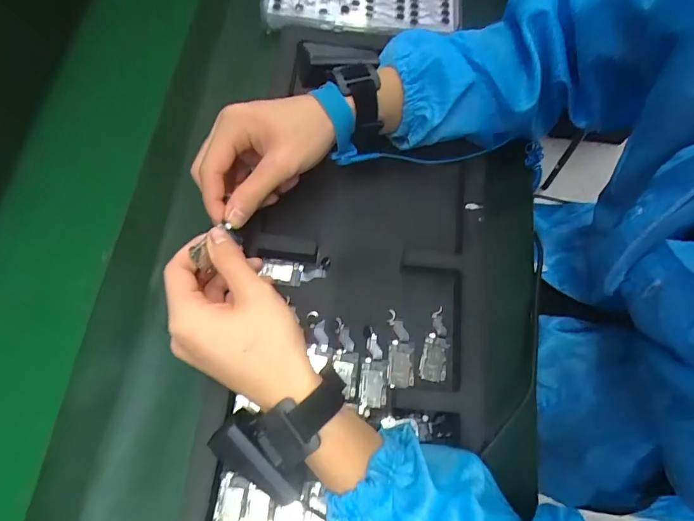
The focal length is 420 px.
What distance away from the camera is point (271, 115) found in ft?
1.029

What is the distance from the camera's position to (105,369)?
13.49 inches

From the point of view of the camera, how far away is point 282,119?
1.036 ft

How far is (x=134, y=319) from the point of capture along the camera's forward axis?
366 mm

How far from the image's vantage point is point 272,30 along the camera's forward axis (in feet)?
1.487

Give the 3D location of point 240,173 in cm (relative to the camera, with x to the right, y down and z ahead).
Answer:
(-9.0, -7.3, 35.5)

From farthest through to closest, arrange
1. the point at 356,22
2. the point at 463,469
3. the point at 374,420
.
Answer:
the point at 356,22 → the point at 374,420 → the point at 463,469

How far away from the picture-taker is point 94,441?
0.338 metres

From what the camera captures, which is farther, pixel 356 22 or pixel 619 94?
pixel 356 22

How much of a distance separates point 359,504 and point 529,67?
37.4cm

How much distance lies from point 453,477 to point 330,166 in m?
0.259

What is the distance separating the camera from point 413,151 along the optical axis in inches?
15.45

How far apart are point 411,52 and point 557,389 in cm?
37.4

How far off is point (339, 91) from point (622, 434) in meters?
0.430

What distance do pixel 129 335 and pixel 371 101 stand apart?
280 mm

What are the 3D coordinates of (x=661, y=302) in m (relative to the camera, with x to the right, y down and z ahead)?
(0.195, 0.026, 0.261)

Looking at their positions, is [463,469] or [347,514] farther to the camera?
[463,469]

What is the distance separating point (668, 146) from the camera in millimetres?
274

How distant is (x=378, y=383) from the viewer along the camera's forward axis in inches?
13.80

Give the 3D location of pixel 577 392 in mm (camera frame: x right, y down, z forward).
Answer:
(245, 141, 447)

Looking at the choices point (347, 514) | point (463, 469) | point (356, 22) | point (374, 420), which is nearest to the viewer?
point (347, 514)

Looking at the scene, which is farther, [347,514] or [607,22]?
[607,22]

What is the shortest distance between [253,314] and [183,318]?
43 millimetres
